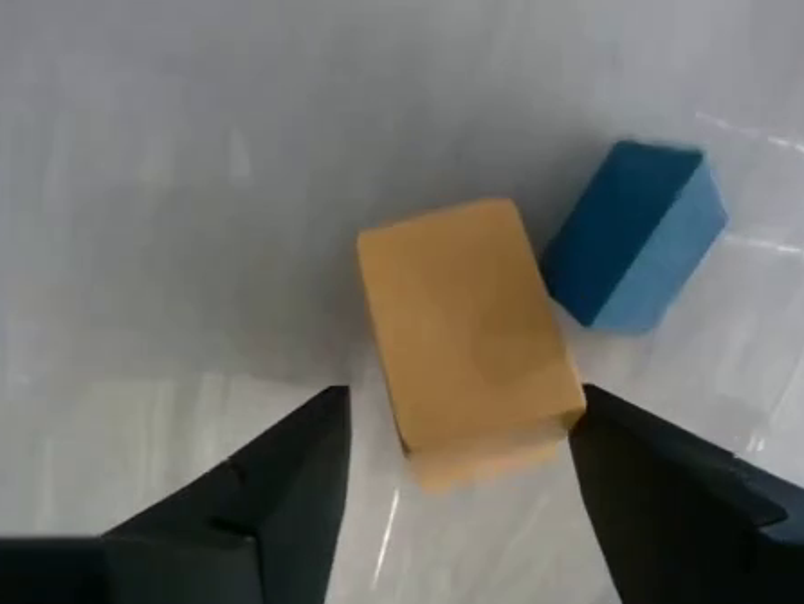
If a finger tracing straight across the picture must touch the blue block at column 635, row 235 before the orange block at column 465, row 339, does it start from the right or left? Return JSON.
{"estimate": "right"}
Reading this photo right to left, which comes first, the orange block at column 465, row 339 or the blue block at column 635, row 235? Return JSON.
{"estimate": "the blue block"}
If you convert top-origin pixel y to y-up coordinates using y' = height - y, which has the smaller y', the blue block at column 635, row 235 or the orange block at column 465, row 339? Return JSON.
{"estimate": "the orange block"}
